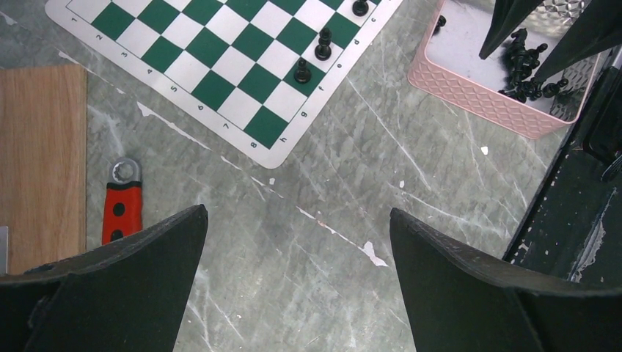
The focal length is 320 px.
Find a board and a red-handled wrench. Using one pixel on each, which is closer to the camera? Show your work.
Board: pixel (213, 50), depth ≈ 36.6 cm
Red-handled wrench: pixel (124, 187), depth ≈ 32.5 cm
Comparison: 32.5 < 36.6
Closer to the camera: red-handled wrench
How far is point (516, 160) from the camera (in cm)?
36.1
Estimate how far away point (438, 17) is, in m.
0.331
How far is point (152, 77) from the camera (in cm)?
35.8
